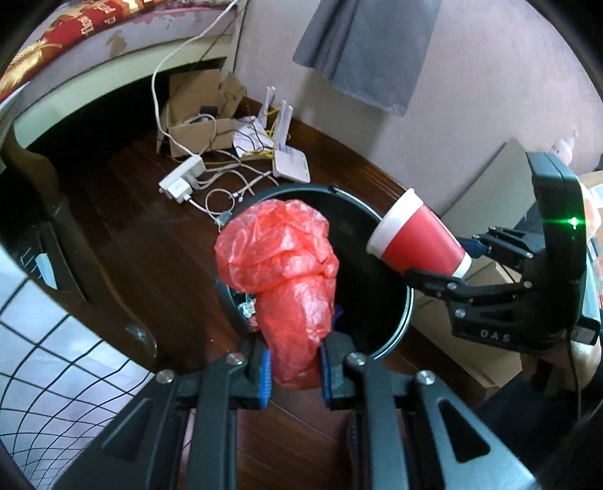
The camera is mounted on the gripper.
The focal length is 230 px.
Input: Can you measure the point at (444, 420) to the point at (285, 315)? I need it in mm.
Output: 76
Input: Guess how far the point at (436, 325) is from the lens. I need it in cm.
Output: 45.3
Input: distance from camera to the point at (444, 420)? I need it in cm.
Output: 4.8
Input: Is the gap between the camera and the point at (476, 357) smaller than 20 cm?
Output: No.
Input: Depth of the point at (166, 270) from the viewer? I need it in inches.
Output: 17.6
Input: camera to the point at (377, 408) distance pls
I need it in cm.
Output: 5.2
